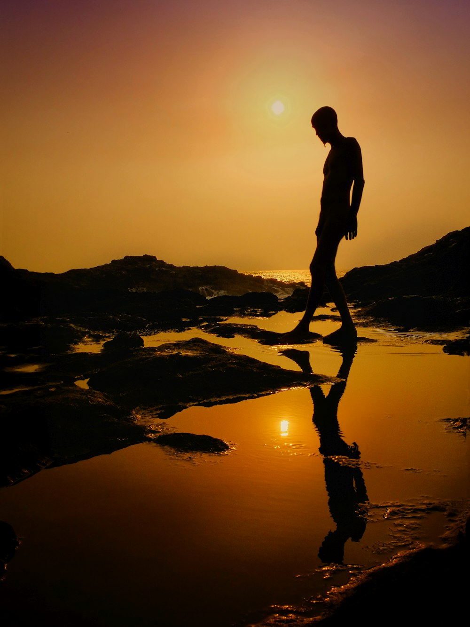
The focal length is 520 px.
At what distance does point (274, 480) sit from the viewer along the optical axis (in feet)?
7.64

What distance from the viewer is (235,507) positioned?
80.7 inches

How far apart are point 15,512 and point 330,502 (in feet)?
4.08

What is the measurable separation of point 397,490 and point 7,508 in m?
1.60

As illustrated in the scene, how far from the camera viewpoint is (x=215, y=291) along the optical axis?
22516 mm

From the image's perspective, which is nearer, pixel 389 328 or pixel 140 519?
pixel 140 519

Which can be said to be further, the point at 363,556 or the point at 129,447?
the point at 129,447

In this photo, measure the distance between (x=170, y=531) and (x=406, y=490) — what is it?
102 centimetres

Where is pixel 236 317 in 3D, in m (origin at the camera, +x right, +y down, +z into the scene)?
(0.03, 0.09, 11.90)

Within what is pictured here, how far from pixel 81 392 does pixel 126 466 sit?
1.16m

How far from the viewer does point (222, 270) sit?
979 inches

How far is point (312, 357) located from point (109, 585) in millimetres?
4509

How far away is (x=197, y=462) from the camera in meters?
2.55

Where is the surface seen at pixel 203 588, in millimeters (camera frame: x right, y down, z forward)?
(-92, 806, 1513)

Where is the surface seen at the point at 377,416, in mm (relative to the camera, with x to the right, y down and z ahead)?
(923, 666, 3340)

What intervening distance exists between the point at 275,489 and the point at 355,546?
1.74 feet

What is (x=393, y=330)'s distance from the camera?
26.4 feet

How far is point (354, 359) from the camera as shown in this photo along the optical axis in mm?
5586

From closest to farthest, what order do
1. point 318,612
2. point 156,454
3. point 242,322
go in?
point 318,612
point 156,454
point 242,322

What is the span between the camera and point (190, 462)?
2.55 metres

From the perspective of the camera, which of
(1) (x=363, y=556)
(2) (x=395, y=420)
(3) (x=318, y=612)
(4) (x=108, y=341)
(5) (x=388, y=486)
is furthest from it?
(4) (x=108, y=341)

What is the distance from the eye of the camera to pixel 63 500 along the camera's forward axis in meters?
2.11

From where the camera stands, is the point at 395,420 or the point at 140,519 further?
the point at 395,420
